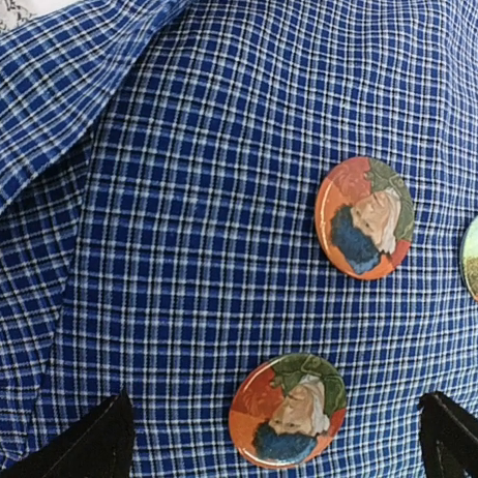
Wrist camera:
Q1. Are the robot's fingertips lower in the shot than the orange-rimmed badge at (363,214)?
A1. yes

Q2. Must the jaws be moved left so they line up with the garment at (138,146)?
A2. yes

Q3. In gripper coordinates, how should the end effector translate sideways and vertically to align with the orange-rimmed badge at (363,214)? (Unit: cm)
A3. right: 3.1, then up: 4.4

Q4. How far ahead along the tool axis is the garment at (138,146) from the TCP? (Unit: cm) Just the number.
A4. 4.1

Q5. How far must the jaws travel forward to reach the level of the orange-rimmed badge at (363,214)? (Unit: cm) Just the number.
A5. 5.0

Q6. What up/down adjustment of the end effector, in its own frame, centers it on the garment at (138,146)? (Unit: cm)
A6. up: 7.0

